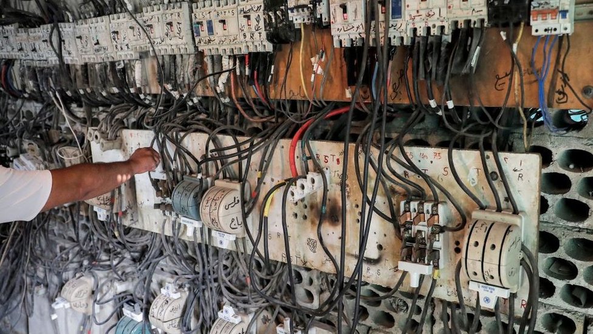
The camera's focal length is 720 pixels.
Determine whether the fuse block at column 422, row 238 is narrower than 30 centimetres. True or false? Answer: true
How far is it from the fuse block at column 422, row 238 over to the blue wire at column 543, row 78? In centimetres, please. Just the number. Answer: 51.8
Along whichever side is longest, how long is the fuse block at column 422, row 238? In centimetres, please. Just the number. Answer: 22.6
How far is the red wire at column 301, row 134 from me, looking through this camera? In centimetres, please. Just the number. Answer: 213.7
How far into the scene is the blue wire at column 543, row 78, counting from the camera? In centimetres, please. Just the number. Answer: 173.2
